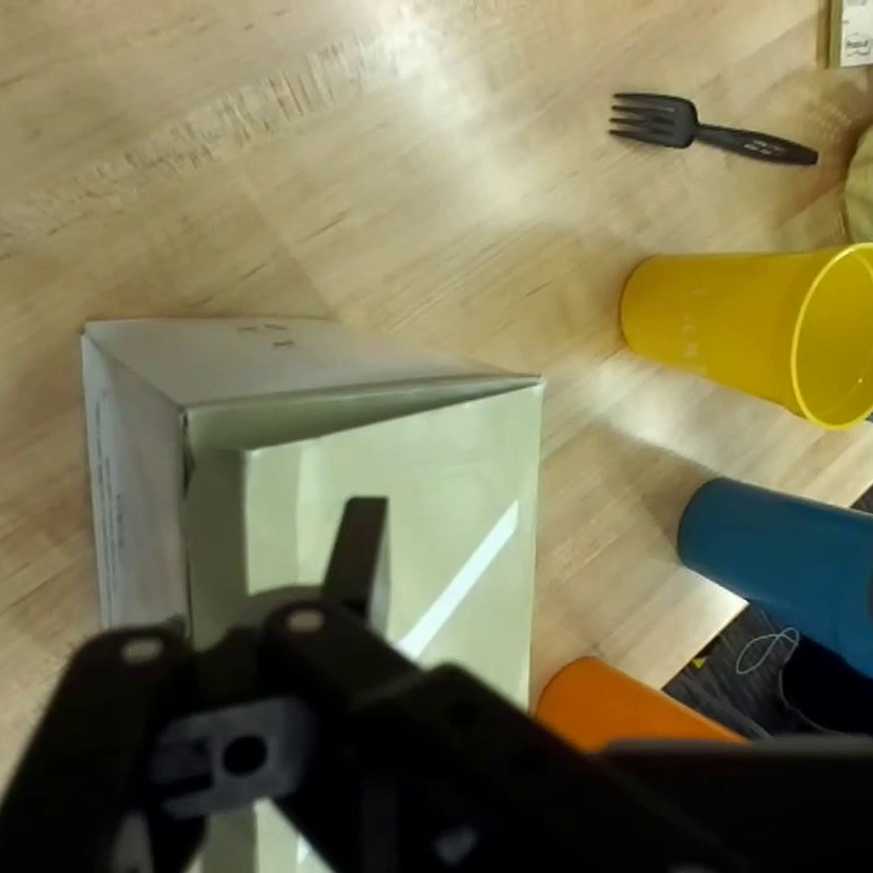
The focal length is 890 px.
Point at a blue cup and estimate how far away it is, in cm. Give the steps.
Pixel: (786, 547)
Opposite edges: (789, 624), (858, 512)
Apparent size = sqrt((858 - 789)**2 + (624 - 512)**2) = 132 px
True size ~ 7.4 cm
Distance from the camera = focal length * true size / apparent size = 890 * 7.4 / 132 = 49.9 cm
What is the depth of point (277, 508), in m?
0.211
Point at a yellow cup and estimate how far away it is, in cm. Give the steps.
Pixel: (780, 323)
Opposite edges: (762, 253), (771, 401)
Apparent size = sqrt((771 - 762)**2 + (401 - 253)**2) = 148 px
True size ~ 7.2 cm
Distance from the camera = focal length * true size / apparent size = 890 * 7.2 / 148 = 43.3 cm
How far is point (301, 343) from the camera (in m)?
0.319
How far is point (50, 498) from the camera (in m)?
0.357
